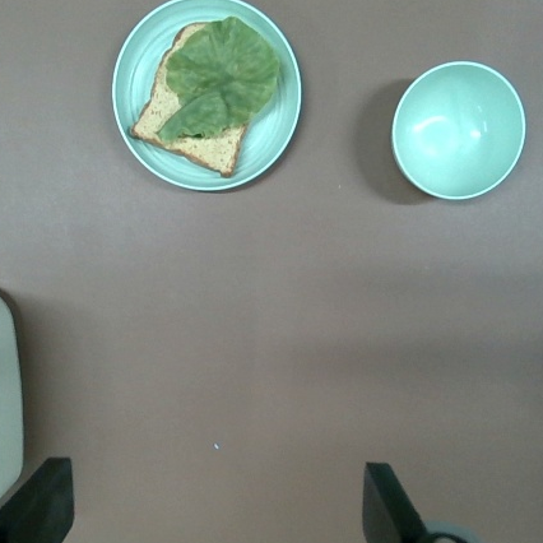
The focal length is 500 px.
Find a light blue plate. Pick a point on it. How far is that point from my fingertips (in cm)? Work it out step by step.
Where the fingertips would meet: pixel (219, 489), depth ≈ 16.4 cm
Light blue plate: pixel (273, 128), depth ≈ 53.7 cm
Forward = object depth − fingertip depth = 53.7 − 16.4 = 37.3 cm
Right of the fingertips ≈ 3.6 cm
Down from the fingertips ≈ -25.2 cm
Distance = √(forward² + right² + down²) = √(37.3² + 3.6² + (-25.2)²) = 45.2 cm
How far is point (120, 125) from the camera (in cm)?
52.0
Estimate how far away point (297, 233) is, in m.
0.561
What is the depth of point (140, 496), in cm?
60.3
